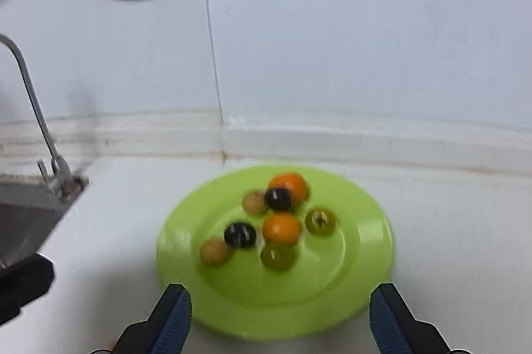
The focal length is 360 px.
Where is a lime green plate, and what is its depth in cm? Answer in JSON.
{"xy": [238, 298], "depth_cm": 28.4}
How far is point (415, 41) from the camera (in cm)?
34.6
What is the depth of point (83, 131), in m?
0.475
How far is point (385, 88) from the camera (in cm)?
39.0
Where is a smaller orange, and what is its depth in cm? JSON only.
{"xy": [280, 228], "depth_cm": 31.5}
